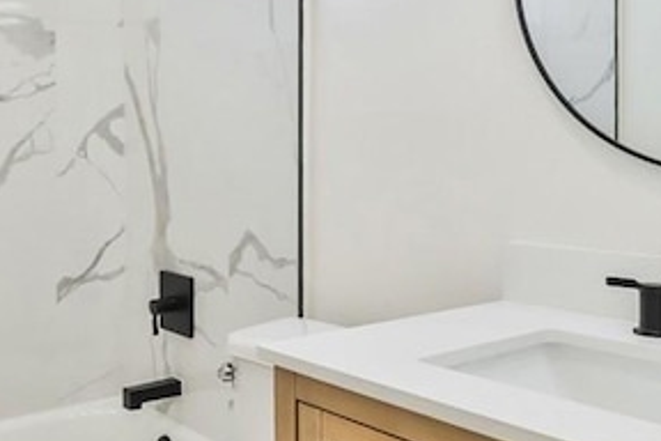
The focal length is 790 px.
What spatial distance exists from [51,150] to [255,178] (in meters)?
0.82

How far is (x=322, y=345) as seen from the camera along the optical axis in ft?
3.67

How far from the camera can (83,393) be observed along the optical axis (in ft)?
8.51

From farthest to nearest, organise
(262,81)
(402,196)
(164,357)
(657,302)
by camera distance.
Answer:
(164,357) > (262,81) > (402,196) > (657,302)

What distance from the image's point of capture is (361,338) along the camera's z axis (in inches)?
45.5

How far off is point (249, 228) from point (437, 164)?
66 centimetres

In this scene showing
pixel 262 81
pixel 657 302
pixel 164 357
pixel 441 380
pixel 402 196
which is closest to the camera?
pixel 441 380

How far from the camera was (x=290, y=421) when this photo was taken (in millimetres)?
1116

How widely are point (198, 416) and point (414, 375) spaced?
4.69 ft

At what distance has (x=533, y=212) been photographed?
1449 millimetres

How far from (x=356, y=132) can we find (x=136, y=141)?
41.9 inches

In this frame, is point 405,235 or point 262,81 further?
point 262,81

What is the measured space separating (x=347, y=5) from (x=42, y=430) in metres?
1.58

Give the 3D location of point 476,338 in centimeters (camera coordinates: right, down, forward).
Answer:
(21, 17, 118)

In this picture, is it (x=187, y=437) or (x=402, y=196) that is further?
(x=187, y=437)

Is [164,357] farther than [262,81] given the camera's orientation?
Yes

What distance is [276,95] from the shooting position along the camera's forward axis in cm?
198

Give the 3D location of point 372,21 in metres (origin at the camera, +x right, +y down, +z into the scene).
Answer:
(0.09, -0.44, 1.73)

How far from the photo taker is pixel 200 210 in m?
2.29

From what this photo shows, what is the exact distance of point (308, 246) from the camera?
75.9 inches

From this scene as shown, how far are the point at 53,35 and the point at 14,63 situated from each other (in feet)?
0.53

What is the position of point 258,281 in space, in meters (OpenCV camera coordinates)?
(-0.19, 0.16, 2.06)

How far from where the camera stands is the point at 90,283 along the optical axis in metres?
2.59
